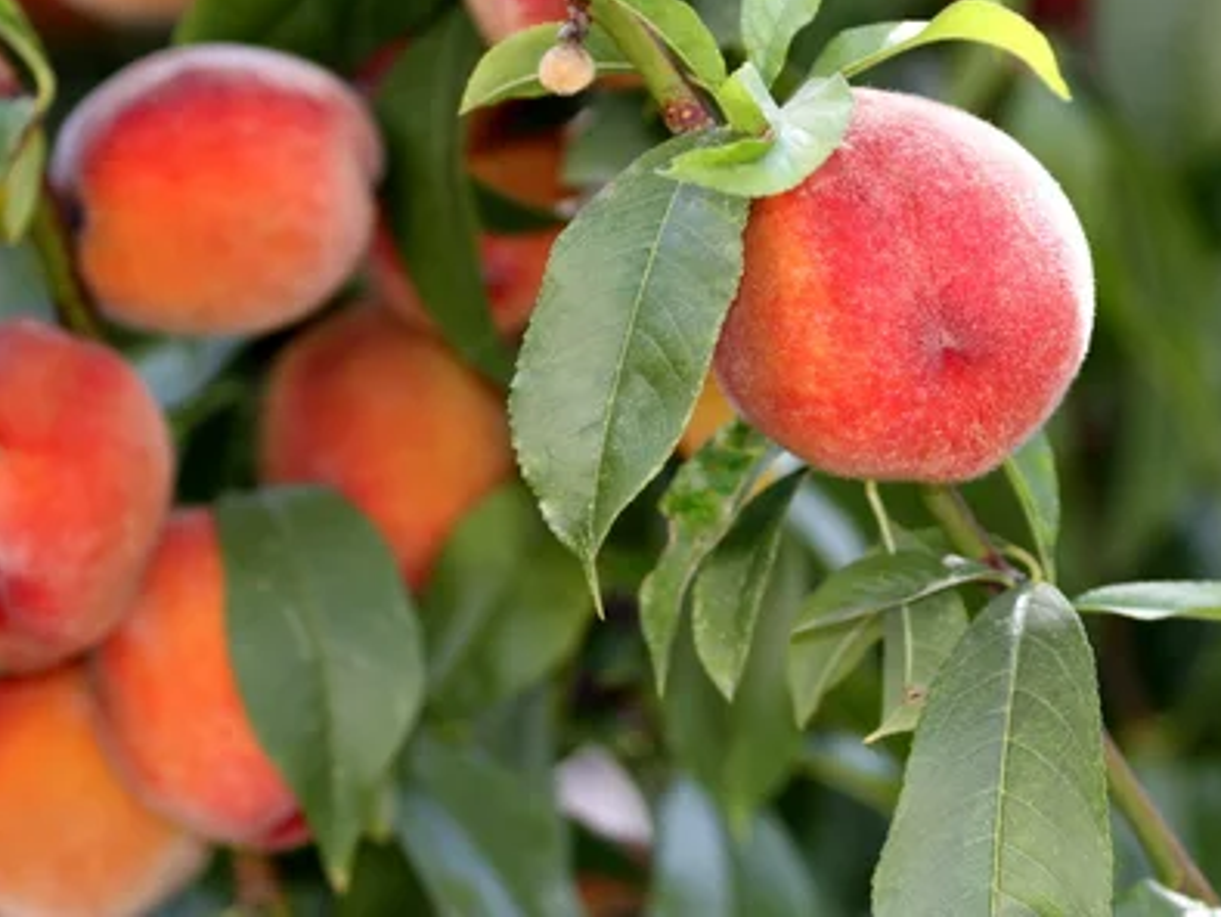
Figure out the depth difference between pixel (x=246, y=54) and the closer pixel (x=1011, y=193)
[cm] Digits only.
16.5

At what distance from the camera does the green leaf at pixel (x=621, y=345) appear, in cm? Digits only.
66.3

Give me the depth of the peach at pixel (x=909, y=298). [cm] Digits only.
67.6

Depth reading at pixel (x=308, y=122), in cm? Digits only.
84.4

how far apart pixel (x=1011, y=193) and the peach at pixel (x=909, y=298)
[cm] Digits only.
2.8

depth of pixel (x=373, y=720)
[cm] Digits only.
82.3

